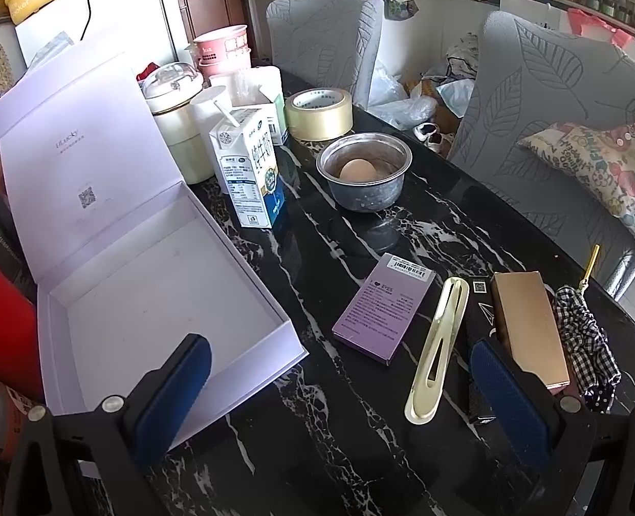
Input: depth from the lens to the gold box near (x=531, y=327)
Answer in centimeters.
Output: 18.6 cm
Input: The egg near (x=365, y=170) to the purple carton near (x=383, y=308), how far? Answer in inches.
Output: 6.2 in
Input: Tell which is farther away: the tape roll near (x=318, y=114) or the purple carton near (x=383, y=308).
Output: the tape roll
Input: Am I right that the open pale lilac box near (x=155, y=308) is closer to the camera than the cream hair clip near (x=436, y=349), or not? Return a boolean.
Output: false
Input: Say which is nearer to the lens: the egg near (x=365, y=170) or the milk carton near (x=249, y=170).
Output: the milk carton
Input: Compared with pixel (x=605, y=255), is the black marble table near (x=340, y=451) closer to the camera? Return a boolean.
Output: true
